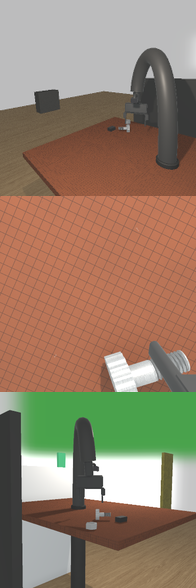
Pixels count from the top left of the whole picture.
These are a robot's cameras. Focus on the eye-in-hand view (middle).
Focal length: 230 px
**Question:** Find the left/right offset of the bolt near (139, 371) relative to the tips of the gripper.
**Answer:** Should be 6.3 centimeters right.

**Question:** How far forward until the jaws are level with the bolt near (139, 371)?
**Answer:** 3.4 centimeters more.

